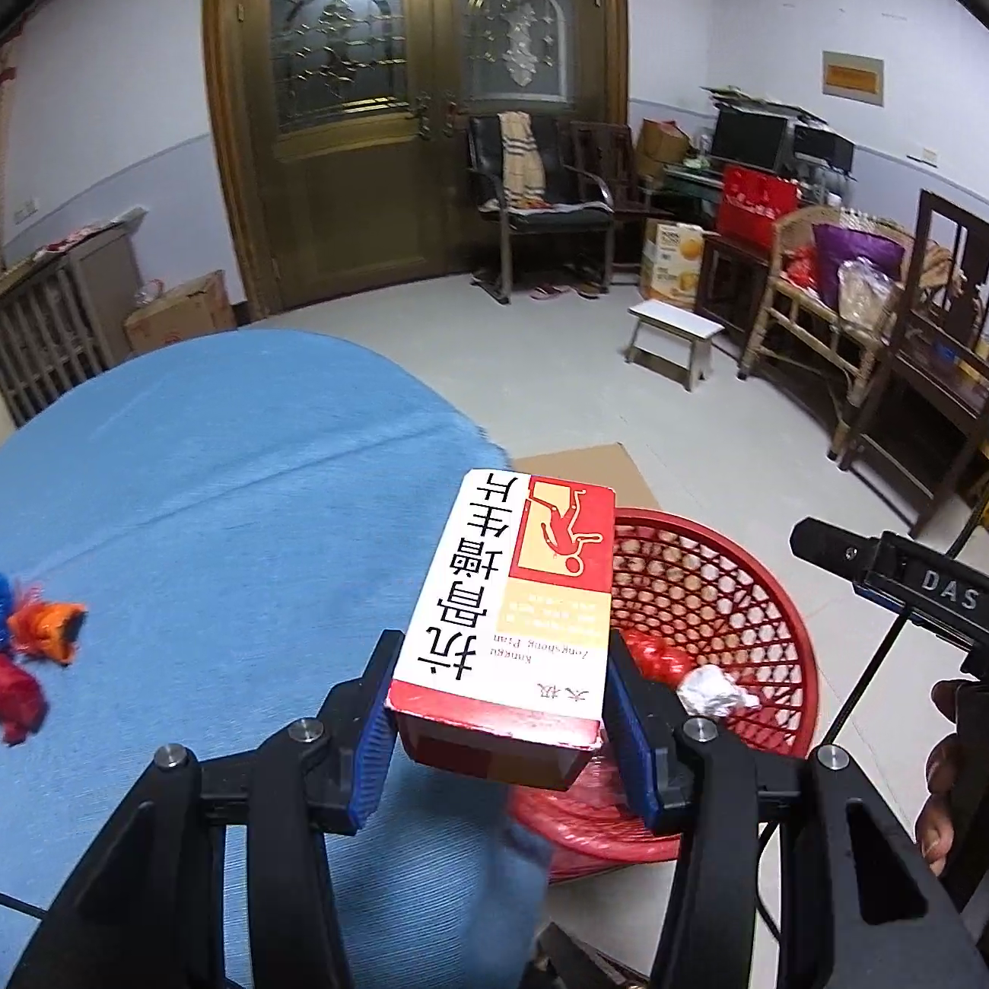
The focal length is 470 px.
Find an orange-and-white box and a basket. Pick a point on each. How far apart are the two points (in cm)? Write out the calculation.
Orange-and-white box: at (495, 691), depth ≈ 9.6 cm
Basket: at (685, 585), depth ≈ 34.6 cm
Offset across the image ≈ 15.1 cm
Depth offset = 34.6 - 9.6 = 25.0 cm
Straight-line distance = √(offset across the image² + depth offset²) = √(15.1² + 25.0²) = 29.2 cm
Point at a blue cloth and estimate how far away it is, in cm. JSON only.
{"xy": [241, 503], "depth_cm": 29.4}
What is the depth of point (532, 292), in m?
2.201
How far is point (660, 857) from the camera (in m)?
0.175
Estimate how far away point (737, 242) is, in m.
1.451
